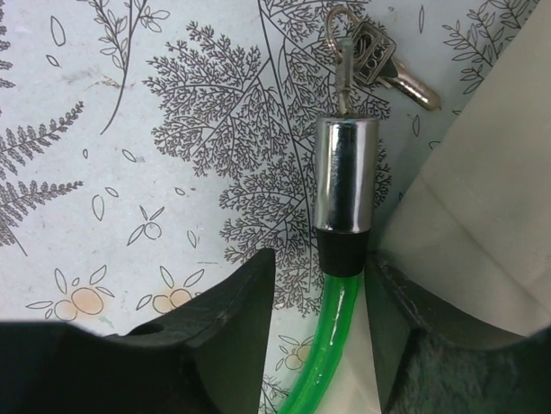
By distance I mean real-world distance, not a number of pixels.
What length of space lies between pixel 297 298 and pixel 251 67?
0.09 meters

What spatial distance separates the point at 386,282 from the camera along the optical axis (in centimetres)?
10.3

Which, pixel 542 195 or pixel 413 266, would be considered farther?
pixel 413 266

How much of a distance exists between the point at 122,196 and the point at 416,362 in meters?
0.12

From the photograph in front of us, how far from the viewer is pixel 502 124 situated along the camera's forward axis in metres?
0.11

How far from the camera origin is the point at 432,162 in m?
0.13

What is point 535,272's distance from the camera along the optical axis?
0.328 feet

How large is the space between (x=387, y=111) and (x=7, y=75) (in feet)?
0.42

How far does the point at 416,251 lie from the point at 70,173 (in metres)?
0.12

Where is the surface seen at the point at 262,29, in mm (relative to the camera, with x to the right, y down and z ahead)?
(-4, -60, 132)

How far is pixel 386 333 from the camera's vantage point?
3.71 inches

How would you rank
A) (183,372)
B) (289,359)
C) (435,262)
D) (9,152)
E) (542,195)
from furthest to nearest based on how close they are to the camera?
(289,359), (9,152), (435,262), (542,195), (183,372)

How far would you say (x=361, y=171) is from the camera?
0.423ft

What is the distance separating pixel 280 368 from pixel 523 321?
4.29 inches

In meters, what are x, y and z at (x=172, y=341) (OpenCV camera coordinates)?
(-0.016, 0.021, 0.063)

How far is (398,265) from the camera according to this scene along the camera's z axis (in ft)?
0.44

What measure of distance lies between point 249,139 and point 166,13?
1.89 inches

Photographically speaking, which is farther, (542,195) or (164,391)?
(542,195)

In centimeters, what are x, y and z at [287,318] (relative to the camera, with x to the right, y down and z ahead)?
(0.5, 4.8, 16.9)

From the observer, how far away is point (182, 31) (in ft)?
0.43

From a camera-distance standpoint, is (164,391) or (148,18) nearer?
(164,391)

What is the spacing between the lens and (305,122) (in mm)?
142

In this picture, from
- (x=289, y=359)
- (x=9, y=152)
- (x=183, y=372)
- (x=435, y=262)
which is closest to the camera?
(x=183, y=372)
